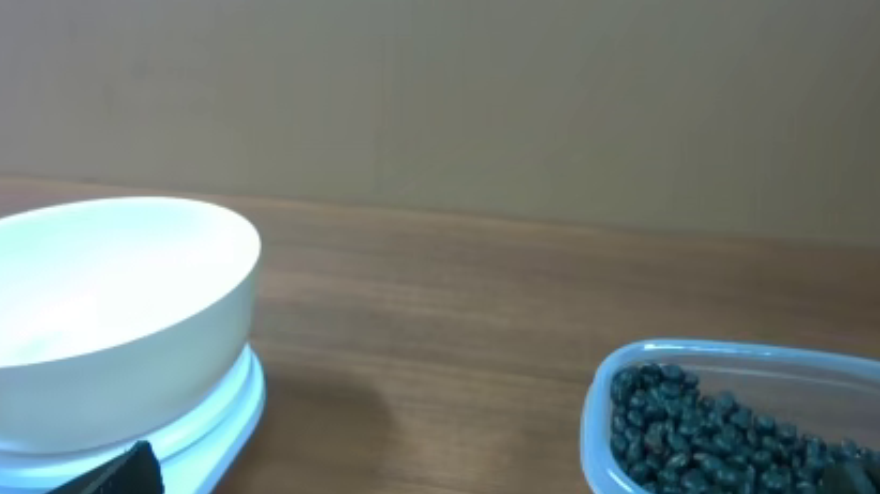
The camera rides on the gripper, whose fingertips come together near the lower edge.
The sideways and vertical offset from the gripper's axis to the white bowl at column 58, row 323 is 25 centimeters to the left and 13 centimeters down.
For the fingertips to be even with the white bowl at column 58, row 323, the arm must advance 25 centimeters.
